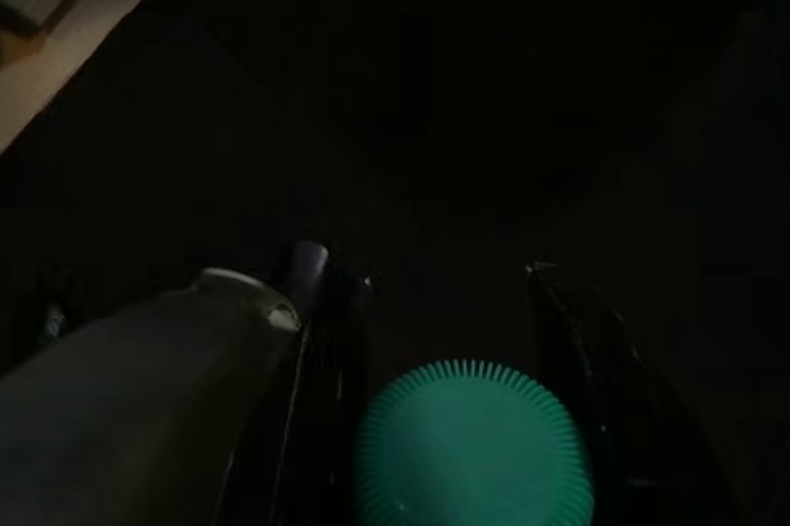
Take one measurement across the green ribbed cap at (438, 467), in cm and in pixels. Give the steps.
Actual size ≈ 2.5 cm
Endpoints: (355, 467), (586, 467)
Size in pixels = 586 - 355 = 231 px
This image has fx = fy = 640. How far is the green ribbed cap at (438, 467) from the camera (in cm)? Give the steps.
Depth = focal length * actual size / size in pixels = 640 * 2.5 / 231 = 6.9 cm
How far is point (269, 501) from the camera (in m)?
0.064
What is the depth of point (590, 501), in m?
0.068
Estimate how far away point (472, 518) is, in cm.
6.5
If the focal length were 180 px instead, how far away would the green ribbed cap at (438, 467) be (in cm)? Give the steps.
Depth = focal length * actual size / size in pixels = 180 * 2.5 / 231 = 1.9 cm
